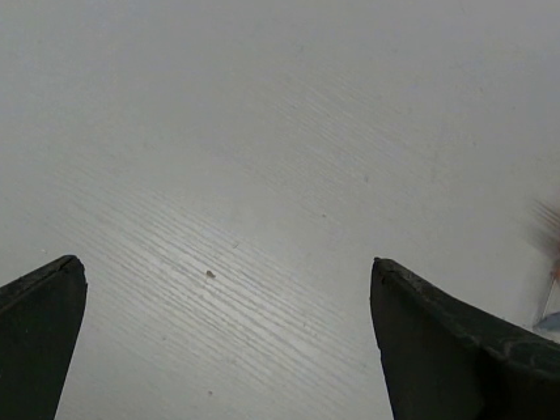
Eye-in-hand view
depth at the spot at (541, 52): 539 millimeters
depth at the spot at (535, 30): 546 millimeters
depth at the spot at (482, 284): 431 millimeters
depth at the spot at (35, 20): 375 millimeters
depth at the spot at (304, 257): 388 millimeters
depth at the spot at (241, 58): 423 millimeters
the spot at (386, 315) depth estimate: 133 millimeters
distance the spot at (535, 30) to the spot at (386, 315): 522 millimeters
